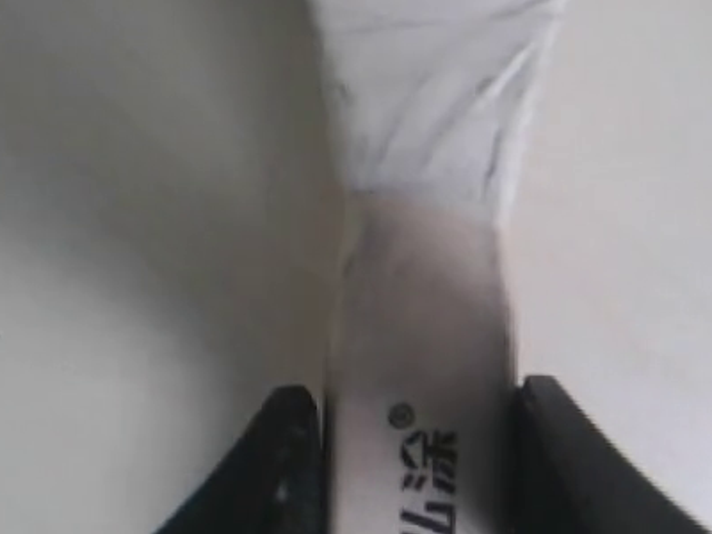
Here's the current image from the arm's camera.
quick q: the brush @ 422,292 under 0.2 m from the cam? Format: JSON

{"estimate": true}

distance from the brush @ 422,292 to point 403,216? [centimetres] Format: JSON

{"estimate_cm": 1.0}

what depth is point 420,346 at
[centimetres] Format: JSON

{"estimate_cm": 10.8}

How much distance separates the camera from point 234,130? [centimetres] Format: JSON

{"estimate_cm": 11.9}

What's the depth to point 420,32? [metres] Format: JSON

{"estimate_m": 0.107}

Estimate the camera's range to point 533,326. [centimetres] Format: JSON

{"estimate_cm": 13.0}

